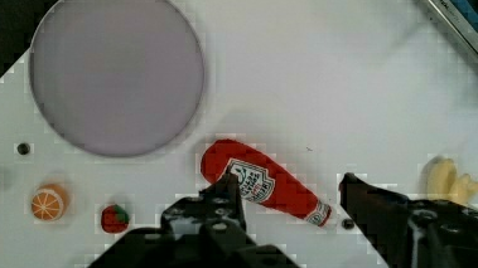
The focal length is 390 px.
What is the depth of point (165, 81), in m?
0.554
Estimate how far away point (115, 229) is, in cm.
53.7
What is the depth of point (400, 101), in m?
0.567
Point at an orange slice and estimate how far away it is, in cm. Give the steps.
Pixel: (49, 199)
Edges: (32, 202), (67, 202)
Span in pixels = 67 − 32 = 35 px
Actual span ≈ 4.6 cm
Depth = focal length × actual span ÷ span in pixels = 390 × 4.6 ÷ 35 = 51.3 cm
